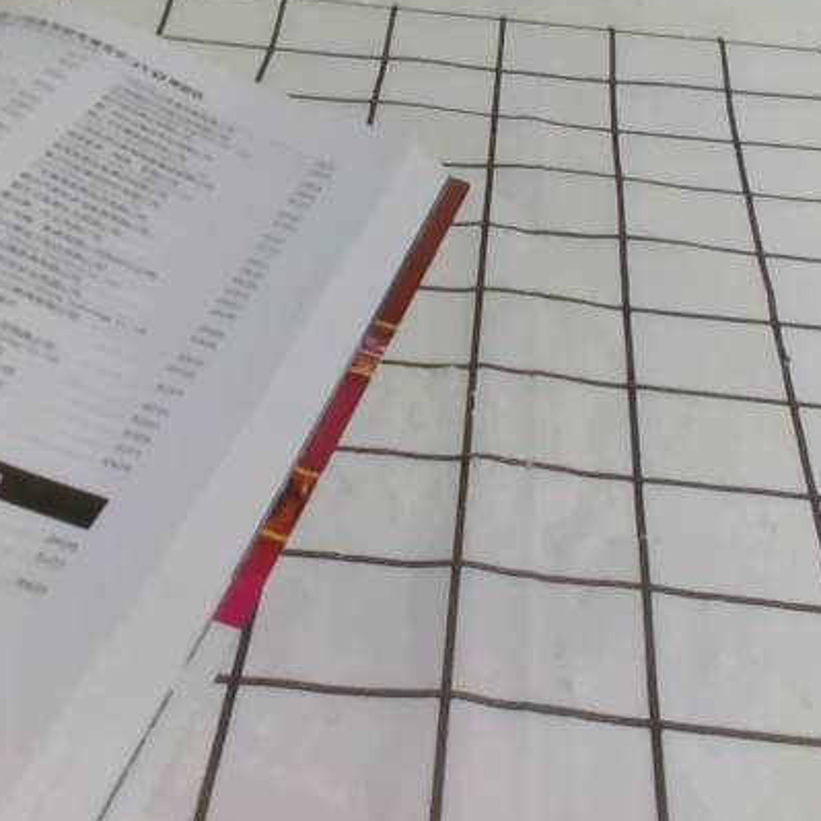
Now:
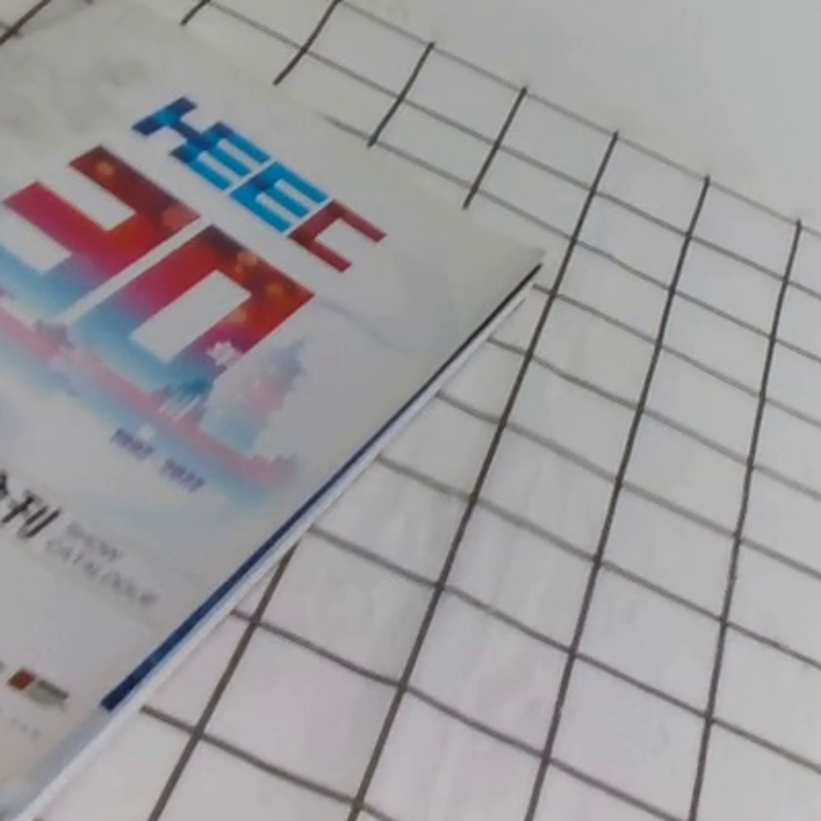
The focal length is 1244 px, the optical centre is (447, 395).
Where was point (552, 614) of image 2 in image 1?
[601, 449]
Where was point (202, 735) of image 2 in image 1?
[240, 680]
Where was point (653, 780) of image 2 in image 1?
[775, 576]
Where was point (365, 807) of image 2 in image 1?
[455, 695]
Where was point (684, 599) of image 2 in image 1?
[740, 396]
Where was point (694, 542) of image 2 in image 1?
[730, 339]
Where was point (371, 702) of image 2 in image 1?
[426, 591]
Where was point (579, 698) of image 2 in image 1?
[661, 520]
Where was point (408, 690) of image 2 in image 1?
[464, 566]
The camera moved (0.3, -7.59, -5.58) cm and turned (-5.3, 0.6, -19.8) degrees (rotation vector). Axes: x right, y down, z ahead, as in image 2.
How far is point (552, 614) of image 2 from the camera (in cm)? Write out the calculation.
Match in image 1: (601, 449)
Lens distortion: small
Corrected for the turn = (601, 449) rotated by (5.3, -0.6, 19.8) degrees = (580, 383)
Parallax in y = 383 - 614 = -231 px
Pixels from centre = 383 - 395 = -12 px
Depth = (focal length * move down - pixels from centre * move ahead) / parallax = (1244 * (-7.59) - (-12) * (-5.58)) / (-231) = (-9441.96 - 66.96) / (-231) = -9508.92 / (-231) = 41.2 cm
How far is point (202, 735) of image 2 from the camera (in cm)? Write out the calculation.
Match in image 1: (240, 680)
Lens distortion: small
Corrected for the turn = (240, 680) rotated by (5.3, -0.6, 19.8) degrees = (166, 476)
Parallax in y = 476 - 735 = -259 px
Pixels from centre = 476 - 395 = 81 px
Depth = (focal length * move down - pixels from centre * move ahead) / parallax = (1244 * (-7.59) - 81 * (-5.58)) / (-259) = (-9441.96 - (-451.98)) / (-259) = -8989.98 / (-259) = 34.7 cm
